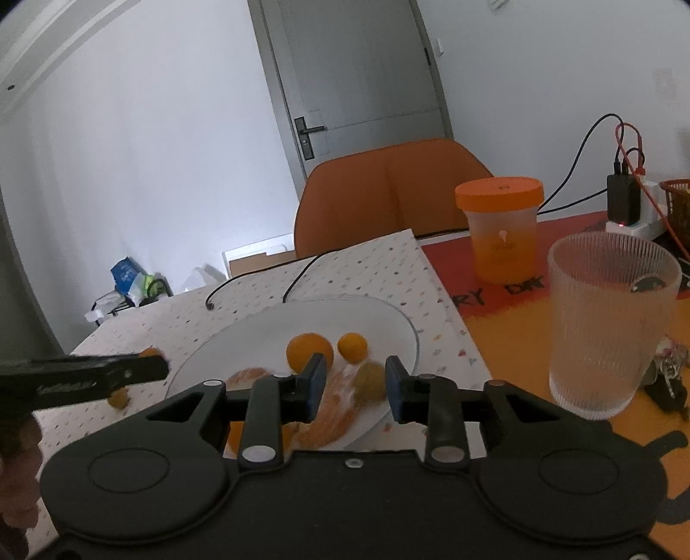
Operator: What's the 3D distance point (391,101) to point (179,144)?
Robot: It's about 118.9 cm.
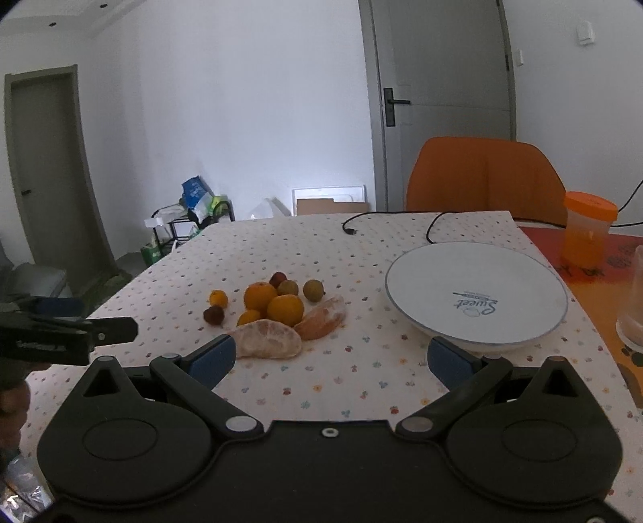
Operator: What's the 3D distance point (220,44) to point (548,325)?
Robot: It's about 217.5 cm.
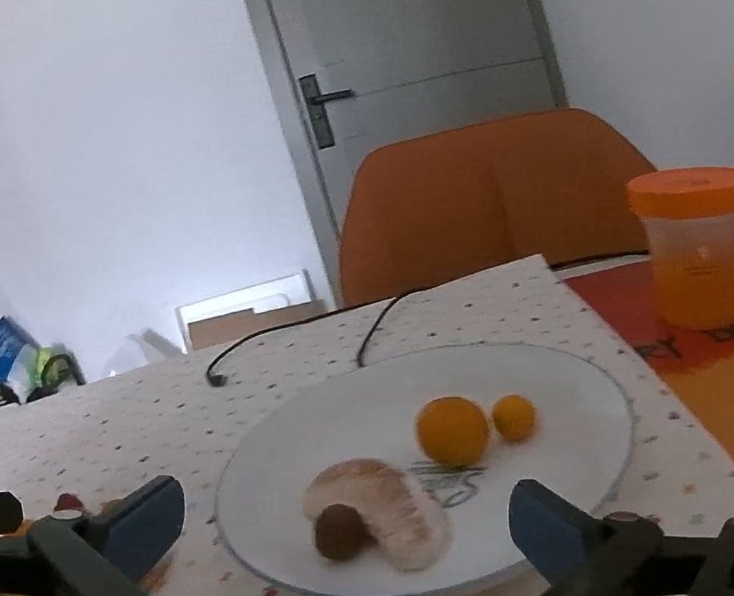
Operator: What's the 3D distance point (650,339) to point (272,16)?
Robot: It's about 158.1 cm.
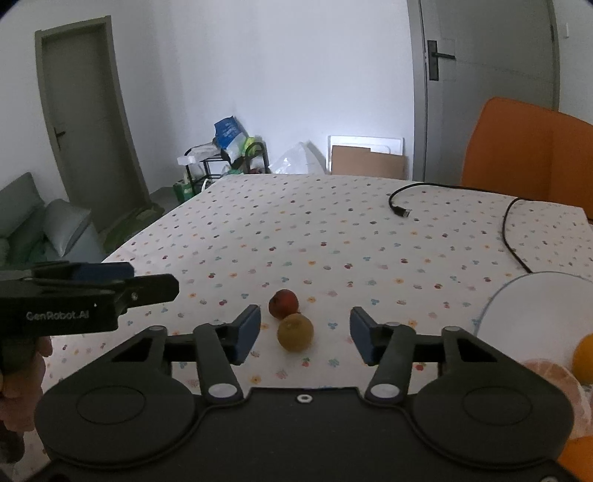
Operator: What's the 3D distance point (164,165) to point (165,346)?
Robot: It's about 269.7 cm.
